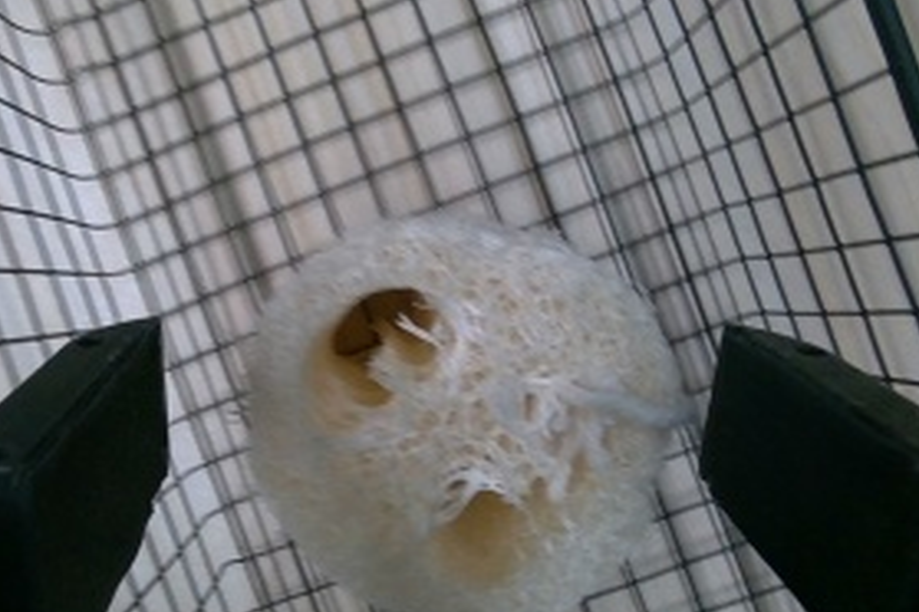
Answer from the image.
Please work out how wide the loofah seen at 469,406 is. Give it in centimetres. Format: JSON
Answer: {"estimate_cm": 5.7}
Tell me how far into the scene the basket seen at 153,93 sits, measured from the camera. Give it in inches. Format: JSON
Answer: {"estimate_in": 7.2}
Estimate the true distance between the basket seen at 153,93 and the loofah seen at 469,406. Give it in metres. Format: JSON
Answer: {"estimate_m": 0.129}
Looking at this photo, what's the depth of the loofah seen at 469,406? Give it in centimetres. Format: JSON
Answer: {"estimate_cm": 9.9}
